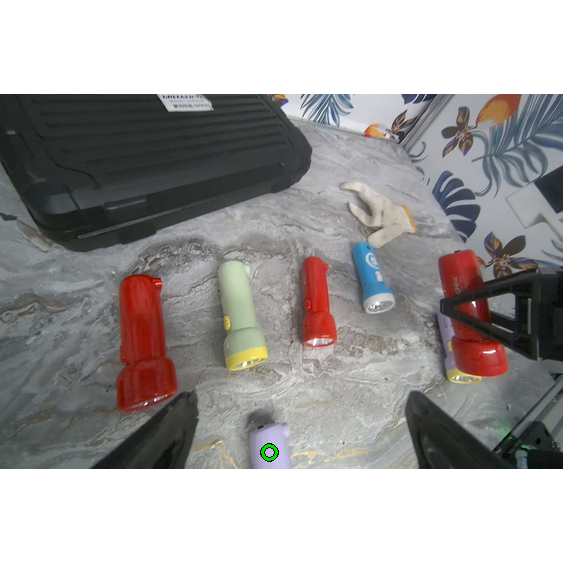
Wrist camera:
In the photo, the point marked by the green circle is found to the left of the gripper.
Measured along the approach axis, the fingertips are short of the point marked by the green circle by 6 centimeters.
